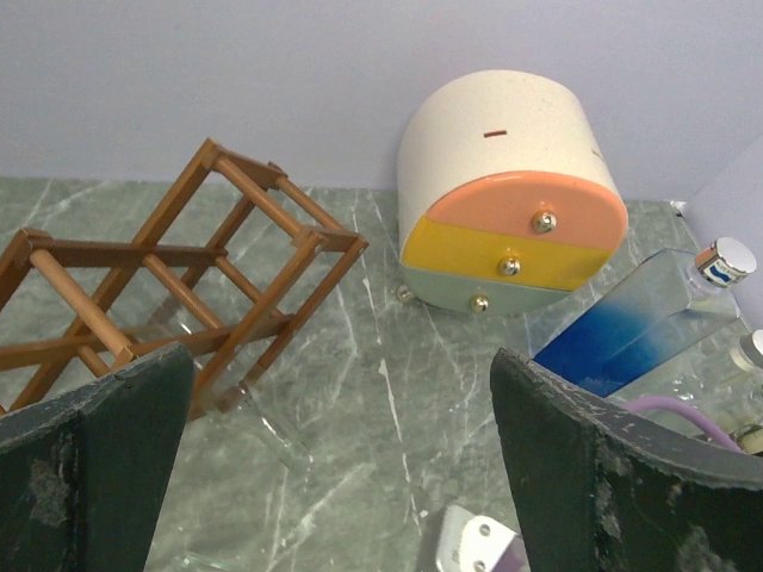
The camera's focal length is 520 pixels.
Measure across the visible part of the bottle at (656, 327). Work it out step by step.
Physical span ≈ 7.8 cm
Edge pixels: (626, 278), (673, 355)
Span in pixels = sqrt((673 - 626)^2 + (355 - 278)^2) = 90 px
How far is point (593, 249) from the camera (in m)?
0.547
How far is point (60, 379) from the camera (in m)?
0.518
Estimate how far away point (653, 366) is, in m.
0.469
